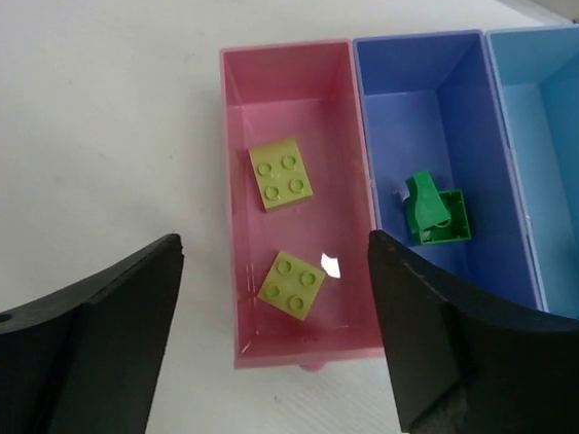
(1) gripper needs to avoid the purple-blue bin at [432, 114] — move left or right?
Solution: left
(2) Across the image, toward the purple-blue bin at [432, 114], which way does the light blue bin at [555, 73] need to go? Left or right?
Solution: left
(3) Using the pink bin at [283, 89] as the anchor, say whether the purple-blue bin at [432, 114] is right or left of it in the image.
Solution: right
